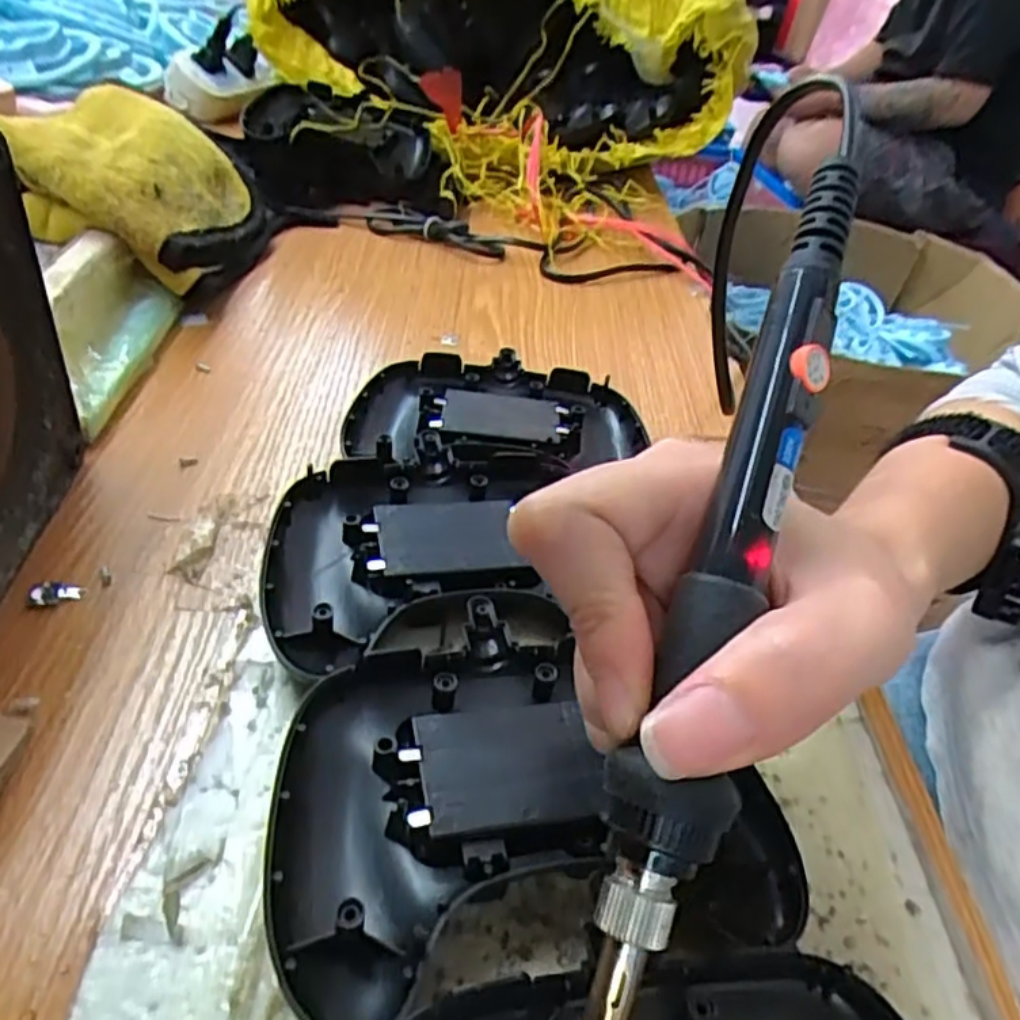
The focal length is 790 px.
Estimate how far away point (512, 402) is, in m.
0.33
